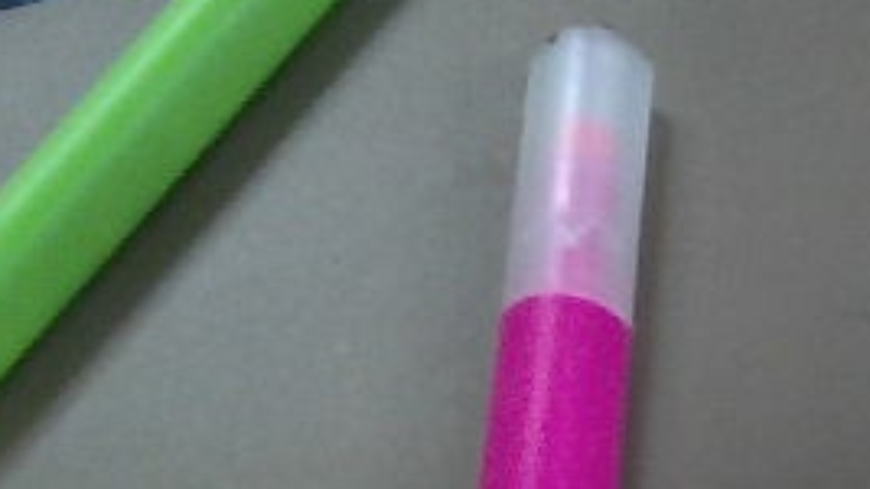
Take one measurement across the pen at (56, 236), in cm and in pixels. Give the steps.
Real size ≈ 1.5 cm
Opposite edges: (1, 187), (96, 272)
Apparent size = sqrt((96 - 1)^2 + (272 - 187)^2) = 127 px
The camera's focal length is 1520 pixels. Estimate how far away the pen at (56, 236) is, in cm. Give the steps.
Depth = focal length * real size / apparent size = 1520 * 1.5 / 127 = 18.0 cm
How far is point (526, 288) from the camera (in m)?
0.17
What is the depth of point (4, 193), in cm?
18.5
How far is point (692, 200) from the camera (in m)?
0.19
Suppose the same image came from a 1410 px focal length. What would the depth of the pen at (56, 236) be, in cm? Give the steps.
Depth = focal length * real size / apparent size = 1410 * 1.5 / 127 = 16.7 cm
